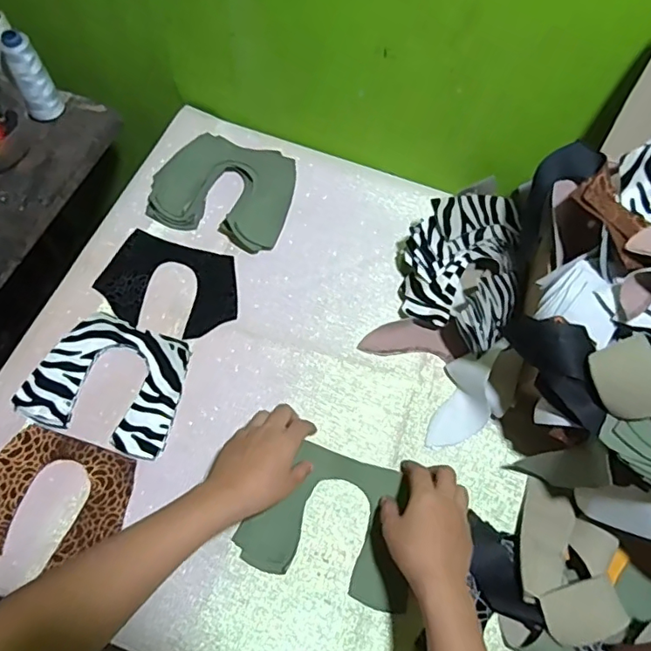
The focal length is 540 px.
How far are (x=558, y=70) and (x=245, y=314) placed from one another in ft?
1.350

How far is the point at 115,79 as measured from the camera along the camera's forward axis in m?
0.712

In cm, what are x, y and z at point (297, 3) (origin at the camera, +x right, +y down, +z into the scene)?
(-3.0, -34.4, 57.5)

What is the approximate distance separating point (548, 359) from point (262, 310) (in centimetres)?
31.6

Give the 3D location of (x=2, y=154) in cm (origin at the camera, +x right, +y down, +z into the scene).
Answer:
(-39.7, -21.0, 66.1)

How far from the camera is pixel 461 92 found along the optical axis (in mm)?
586

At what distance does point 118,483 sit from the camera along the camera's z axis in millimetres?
536

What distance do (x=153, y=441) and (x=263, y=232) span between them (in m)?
0.276

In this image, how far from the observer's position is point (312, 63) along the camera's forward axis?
627 millimetres

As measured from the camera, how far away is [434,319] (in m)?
0.599

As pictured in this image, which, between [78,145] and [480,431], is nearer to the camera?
[480,431]

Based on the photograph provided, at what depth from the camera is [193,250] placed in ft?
2.138

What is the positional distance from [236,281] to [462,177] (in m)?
0.313

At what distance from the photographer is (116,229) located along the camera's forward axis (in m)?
0.639

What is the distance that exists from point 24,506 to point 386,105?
0.574 m

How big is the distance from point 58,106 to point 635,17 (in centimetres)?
67.6

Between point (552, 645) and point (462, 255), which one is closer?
point (552, 645)

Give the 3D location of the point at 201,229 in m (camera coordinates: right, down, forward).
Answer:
(-0.152, -0.118, 0.657)

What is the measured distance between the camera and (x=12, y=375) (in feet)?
1.832

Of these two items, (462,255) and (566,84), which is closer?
(566,84)

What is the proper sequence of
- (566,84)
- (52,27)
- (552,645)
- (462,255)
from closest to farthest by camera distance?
(552,645) → (566,84) → (462,255) → (52,27)

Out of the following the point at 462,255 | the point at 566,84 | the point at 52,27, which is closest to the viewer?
the point at 566,84

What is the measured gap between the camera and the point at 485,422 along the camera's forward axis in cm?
57.0
